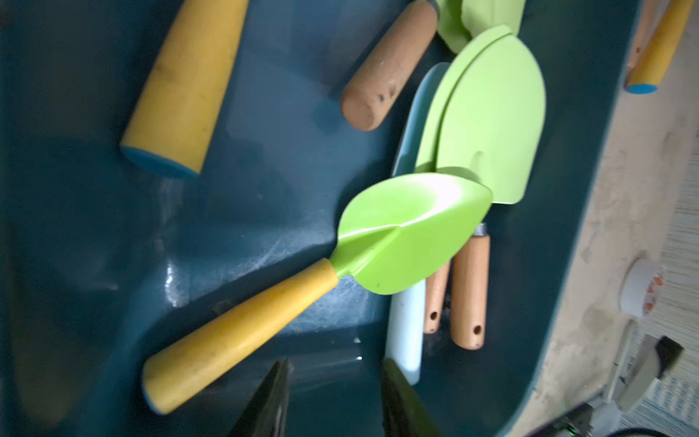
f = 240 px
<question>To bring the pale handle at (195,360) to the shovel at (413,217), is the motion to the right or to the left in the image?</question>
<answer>right</answer>
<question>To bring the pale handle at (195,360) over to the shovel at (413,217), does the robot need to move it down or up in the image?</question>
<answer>up</answer>
